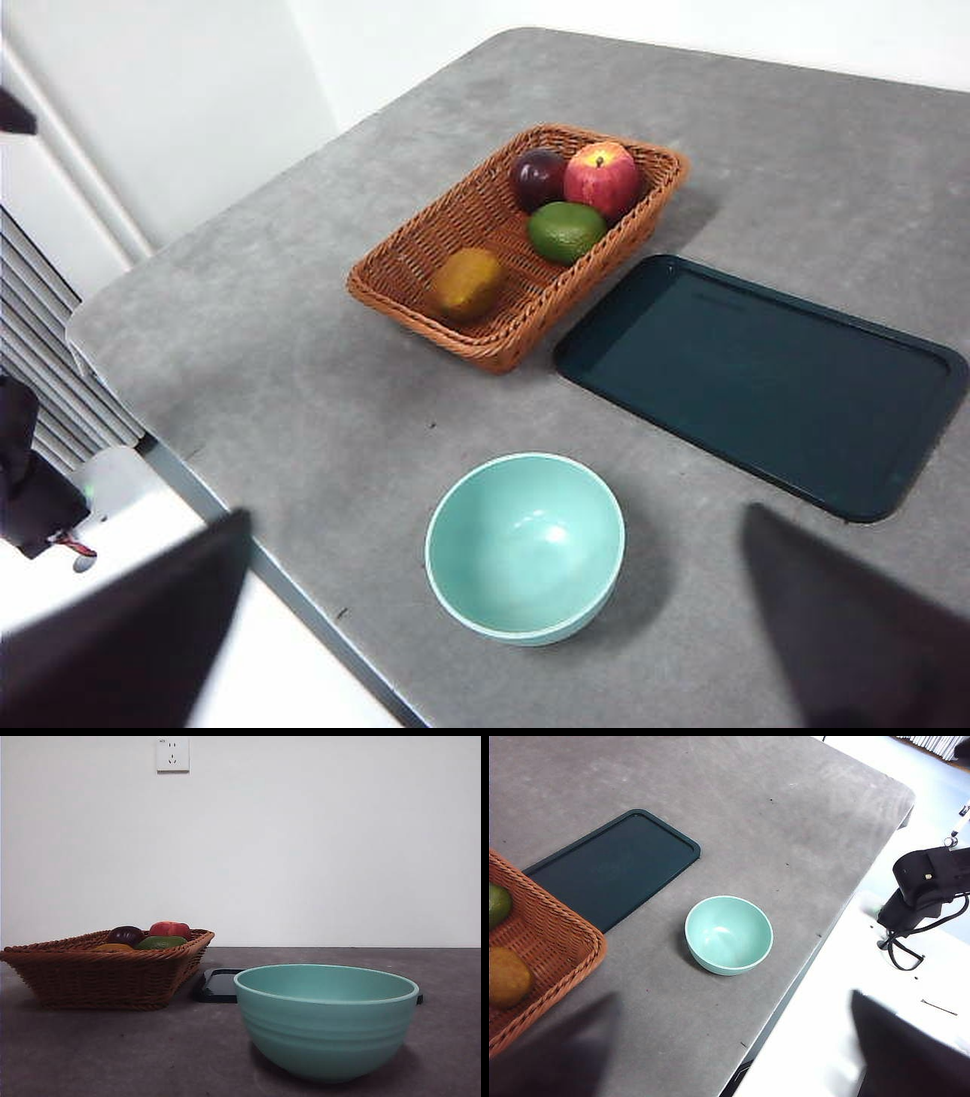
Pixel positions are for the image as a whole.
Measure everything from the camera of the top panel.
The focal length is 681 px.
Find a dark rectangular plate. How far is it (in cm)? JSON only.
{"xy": [758, 379], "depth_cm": 50.9}
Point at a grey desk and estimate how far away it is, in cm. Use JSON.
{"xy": [302, 332], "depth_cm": 66.4}
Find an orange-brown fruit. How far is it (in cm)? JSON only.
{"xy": [466, 281], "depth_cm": 58.8}
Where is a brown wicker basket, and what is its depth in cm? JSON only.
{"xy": [439, 241], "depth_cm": 65.7}
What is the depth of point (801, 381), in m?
0.501
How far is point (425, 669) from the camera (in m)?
0.422
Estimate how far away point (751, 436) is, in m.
0.479
